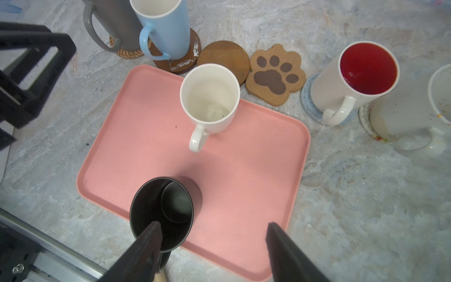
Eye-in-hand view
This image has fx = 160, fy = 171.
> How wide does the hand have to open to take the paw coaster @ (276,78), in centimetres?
11.6 centimetres
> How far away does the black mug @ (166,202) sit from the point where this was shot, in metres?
0.283 metres
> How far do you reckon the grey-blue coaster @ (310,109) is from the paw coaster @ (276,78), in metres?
0.087 metres
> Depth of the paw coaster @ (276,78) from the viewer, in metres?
0.319 metres
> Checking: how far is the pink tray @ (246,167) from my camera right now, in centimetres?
29.3 centimetres
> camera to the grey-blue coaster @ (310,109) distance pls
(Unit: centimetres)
30.5 centimetres
